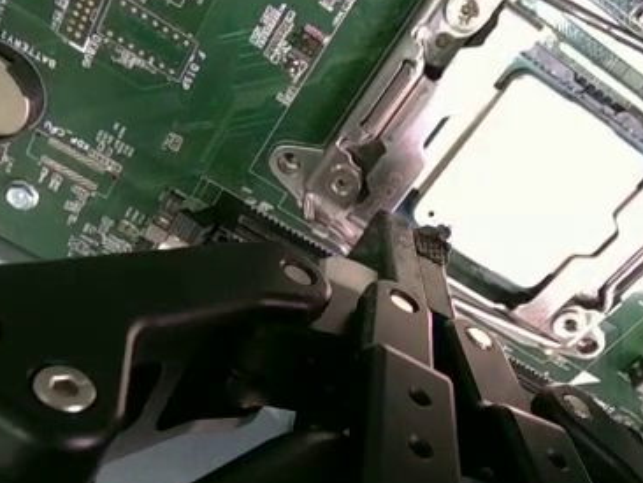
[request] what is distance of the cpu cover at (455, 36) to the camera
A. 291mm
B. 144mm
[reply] B.
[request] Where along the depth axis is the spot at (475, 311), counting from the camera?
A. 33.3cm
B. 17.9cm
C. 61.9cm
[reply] B.
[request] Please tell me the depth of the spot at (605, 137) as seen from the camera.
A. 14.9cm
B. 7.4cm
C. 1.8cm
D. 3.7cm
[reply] A.
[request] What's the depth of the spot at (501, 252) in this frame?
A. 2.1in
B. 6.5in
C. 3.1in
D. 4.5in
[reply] B.
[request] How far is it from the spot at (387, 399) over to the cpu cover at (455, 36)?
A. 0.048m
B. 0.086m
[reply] B.
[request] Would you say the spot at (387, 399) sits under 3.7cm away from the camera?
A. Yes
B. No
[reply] B.
